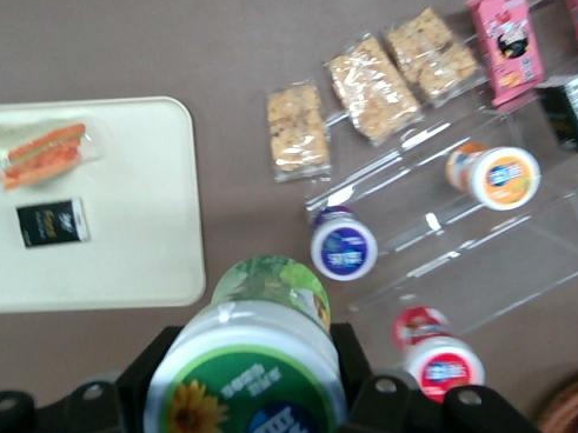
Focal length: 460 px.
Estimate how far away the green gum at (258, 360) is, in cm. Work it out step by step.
Actual size ≈ 4.7 cm
Edges: (161, 360), (338, 360)
Apparent size = 338 - 161 = 177 px
Depth = focal length * actual size / apparent size = 460 * 4.7 / 177 = 12.2 cm
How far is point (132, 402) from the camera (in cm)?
10.8
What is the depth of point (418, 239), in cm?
57.3
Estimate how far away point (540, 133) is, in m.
0.549
